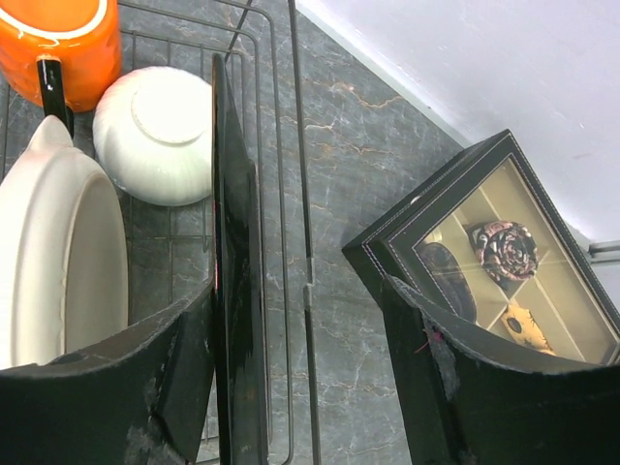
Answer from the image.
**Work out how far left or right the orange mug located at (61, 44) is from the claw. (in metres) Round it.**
Approximately 0.15 m to the left.

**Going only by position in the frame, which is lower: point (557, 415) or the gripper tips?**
Point (557, 415) is lower in the frame.

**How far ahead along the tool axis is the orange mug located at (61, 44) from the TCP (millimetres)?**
That'd be 168 mm.

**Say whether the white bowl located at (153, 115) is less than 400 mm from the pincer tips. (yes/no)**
Yes.

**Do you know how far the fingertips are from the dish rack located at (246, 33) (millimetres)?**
I'd put it at 319 mm.

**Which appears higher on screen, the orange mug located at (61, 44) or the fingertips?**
The orange mug located at (61, 44) is higher in the photo.

